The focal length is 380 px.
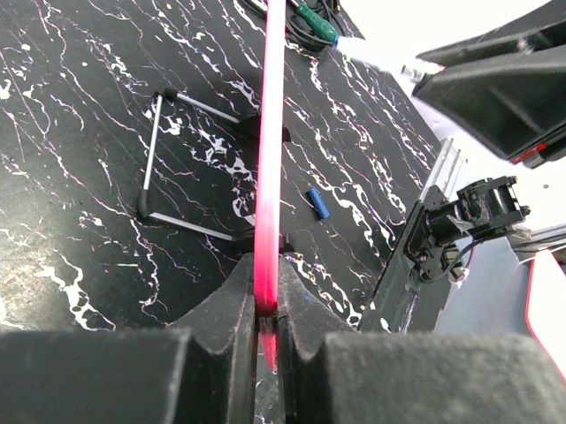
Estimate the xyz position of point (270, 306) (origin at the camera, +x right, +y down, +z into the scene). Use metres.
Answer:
(-0.003, 0.024, 0.097)

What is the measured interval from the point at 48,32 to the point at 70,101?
74 millimetres

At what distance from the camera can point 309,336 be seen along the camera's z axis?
7.1 centimetres

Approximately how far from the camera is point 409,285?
0.57 meters

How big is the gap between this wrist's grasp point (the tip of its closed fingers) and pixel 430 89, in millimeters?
123

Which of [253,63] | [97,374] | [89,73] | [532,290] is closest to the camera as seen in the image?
[97,374]

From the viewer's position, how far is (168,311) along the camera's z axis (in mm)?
333

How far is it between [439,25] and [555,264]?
0.63m

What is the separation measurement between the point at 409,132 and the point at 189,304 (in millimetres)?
574

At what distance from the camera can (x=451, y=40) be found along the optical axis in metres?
0.73

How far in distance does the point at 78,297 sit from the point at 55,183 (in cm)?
9.7

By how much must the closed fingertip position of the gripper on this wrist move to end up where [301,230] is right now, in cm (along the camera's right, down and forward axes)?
(2.9, 0.4, 32.0)

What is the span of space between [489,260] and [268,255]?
2.612ft

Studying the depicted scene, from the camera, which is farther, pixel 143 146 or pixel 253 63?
pixel 253 63

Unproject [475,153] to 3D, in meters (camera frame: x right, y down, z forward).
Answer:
(0.422, -0.129, 0.848)

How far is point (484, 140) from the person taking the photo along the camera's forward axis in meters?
0.22

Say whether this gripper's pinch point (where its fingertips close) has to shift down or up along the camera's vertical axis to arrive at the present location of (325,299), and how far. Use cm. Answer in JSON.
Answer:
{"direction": "down", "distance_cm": 8.5}

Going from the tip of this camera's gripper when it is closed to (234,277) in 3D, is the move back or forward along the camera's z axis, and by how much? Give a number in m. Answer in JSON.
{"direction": "back", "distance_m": 0.035}

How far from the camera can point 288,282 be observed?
0.11m

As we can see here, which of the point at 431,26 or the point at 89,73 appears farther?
the point at 431,26

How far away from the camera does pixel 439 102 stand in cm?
20.2

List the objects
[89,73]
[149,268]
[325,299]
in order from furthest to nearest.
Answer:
[325,299] → [89,73] → [149,268]

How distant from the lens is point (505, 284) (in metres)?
0.78

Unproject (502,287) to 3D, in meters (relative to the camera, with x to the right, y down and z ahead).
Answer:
(0.436, 0.150, 0.765)

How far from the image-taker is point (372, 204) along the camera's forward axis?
585 mm

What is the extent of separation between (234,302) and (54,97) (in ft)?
1.09

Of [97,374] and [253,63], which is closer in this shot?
[97,374]
